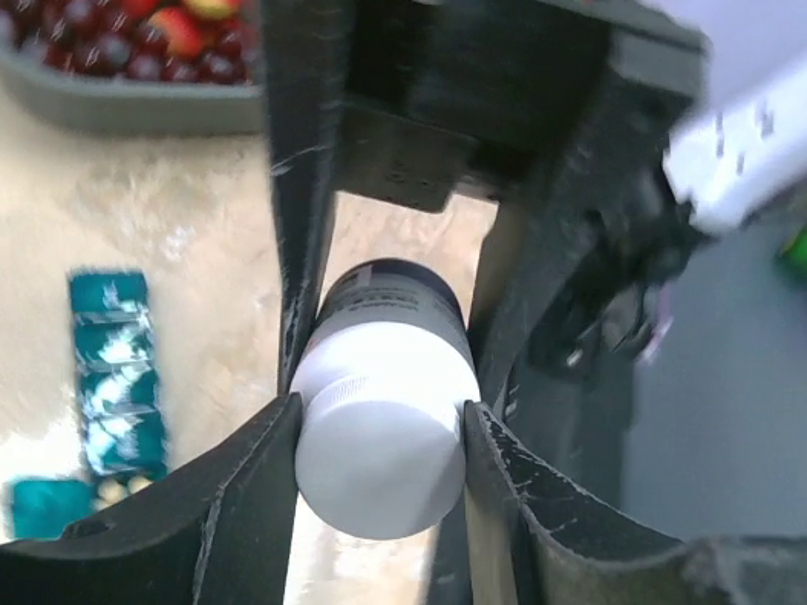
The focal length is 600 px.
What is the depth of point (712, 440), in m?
0.55
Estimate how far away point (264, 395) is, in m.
0.38
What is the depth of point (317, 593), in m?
0.34
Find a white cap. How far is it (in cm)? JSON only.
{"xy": [380, 449], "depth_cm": 13.1}
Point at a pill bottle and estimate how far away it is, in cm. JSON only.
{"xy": [383, 379], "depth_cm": 13.1}
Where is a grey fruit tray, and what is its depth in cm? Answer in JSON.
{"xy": [77, 103], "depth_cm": 35.1}
